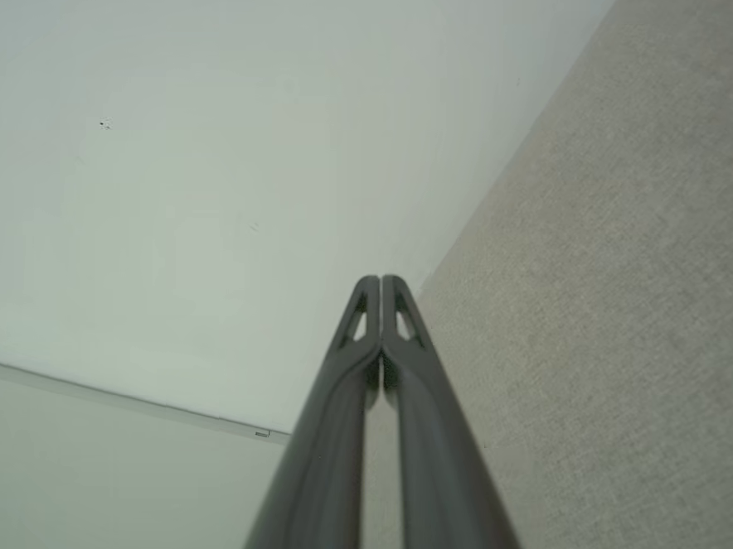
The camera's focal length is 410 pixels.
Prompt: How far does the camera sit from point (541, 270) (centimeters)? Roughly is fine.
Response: 20

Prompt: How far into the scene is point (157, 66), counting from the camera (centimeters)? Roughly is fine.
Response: 57

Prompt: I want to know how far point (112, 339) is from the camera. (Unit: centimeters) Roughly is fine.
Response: 94

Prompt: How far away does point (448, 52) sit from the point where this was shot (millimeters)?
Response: 533

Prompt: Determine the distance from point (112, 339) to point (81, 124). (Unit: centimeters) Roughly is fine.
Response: 52

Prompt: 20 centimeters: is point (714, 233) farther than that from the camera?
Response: Nope.

